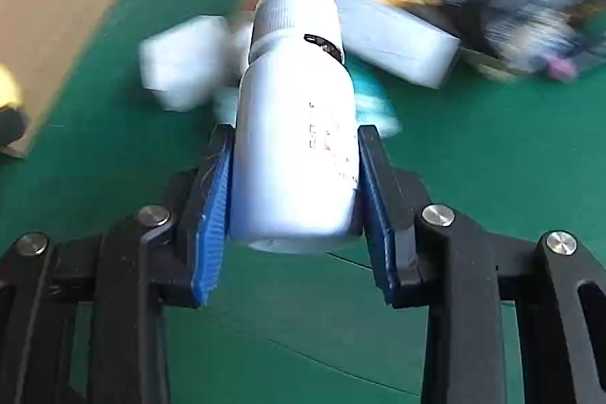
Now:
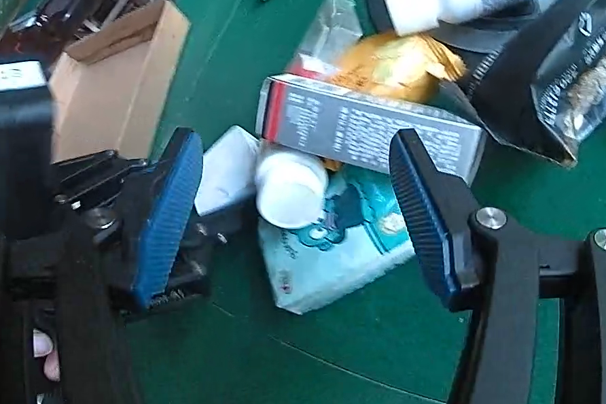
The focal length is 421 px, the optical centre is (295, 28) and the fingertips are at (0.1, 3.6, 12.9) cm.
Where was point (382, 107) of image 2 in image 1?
[365, 5]
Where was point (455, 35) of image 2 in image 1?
out of view
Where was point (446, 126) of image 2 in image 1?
[425, 28]
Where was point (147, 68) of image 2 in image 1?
out of view
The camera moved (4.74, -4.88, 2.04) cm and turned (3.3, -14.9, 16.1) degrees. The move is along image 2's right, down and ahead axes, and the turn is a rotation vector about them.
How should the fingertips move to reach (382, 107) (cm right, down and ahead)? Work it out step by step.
In image 1: (365, 5)
Lens distortion: small
Corrected for the turn = (365, 5) rotated by (-3.3, 14.9, -16.1) degrees = (477, -8)
Parallax in y = -8 - 107 = -115 px
Pixels from centre = -8 - 28 = -36 px
Depth = (focal length * move down - pixels from centre * move ahead) / parallax = (421 * (-4.88) - (-36) * 2.04) / (-115) = (-2054.48 - (-73.44)) / (-115) = -1981.04 / (-115) = 17.2 cm
Right of the camera = (x - centre x) * depth / focal length = (382 - 295) * 17.2 / 421 = 3.6 cm
Down from the camera = (y - centre y) * depth / focal length = (107 - 28) * 17.2 / 421 = 3.2 cm
Offset = (right, down, depth) - fingertips = (3.6, 3.2, 17.2) - (0.1, 3.6, 12.9) = (3.5, -0.4, 4.3) cm
Is that point where the fingertips would close? no
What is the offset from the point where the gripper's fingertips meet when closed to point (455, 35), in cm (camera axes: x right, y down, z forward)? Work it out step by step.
In image 1: out of view, so can't triangulate
Estimated depth ≈ 20.9 cm
Right of the camera ≈ 8.4 cm
Down from the camera ≈ 0.4 cm
Offset = (right, down, depth) - fingertips = (8.4, 0.4, 20.9) - (0.1, 3.6, 12.9) = (8.3, -3.2, 8.0) cm
Is that point where the fingertips would close? no
